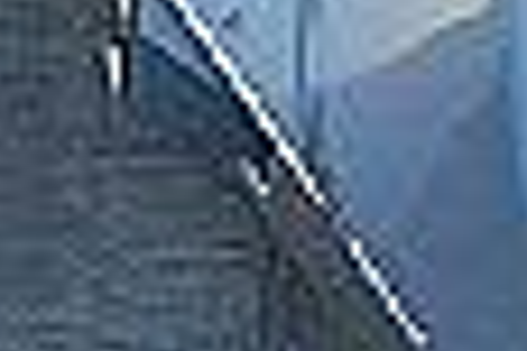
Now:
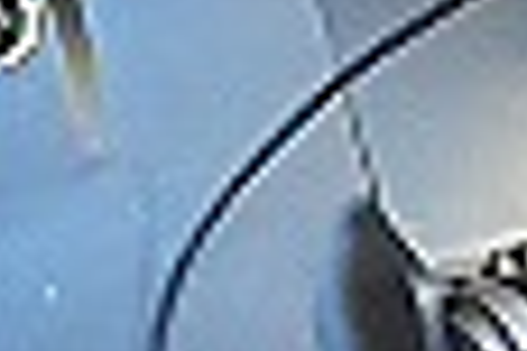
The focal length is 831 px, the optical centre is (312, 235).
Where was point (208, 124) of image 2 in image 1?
out of view
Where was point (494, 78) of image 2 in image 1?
out of view
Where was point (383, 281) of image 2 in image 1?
out of view
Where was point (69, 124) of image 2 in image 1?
out of view
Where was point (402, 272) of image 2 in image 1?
out of view
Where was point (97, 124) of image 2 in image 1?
out of view
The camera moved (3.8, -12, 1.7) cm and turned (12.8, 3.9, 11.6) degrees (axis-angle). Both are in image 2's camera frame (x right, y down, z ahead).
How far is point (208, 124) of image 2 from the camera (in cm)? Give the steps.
In image 1: out of view, so can't triangulate
Depth by eye ≈ 42.2 cm
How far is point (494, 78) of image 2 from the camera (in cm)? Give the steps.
In image 1: out of view, so can't triangulate
Depth by eye ≈ 49.5 cm
